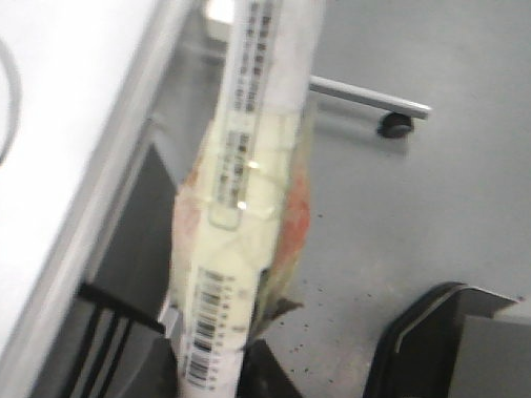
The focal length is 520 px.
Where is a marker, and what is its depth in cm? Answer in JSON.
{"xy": [241, 189], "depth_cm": 9.1}
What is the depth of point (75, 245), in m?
0.242
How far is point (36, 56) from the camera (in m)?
0.222
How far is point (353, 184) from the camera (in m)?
1.112
